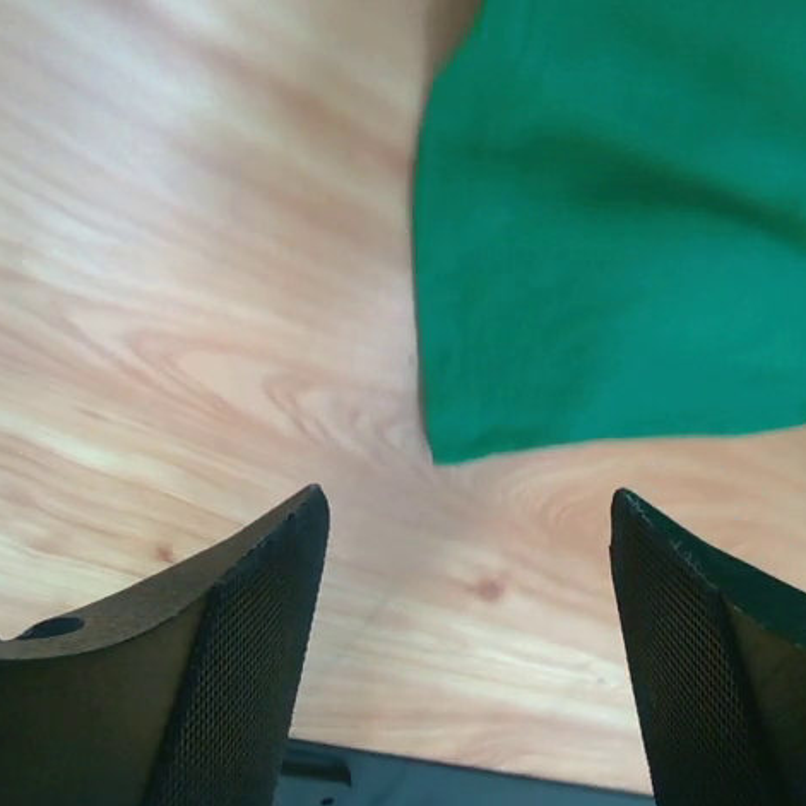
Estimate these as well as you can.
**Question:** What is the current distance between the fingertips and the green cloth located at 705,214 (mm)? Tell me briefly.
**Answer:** approx 137 mm

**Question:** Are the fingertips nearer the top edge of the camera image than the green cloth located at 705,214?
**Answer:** no

